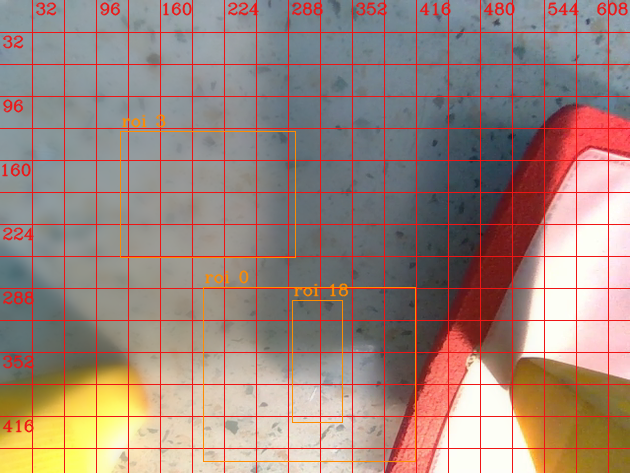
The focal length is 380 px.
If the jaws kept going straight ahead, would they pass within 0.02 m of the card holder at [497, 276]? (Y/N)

N

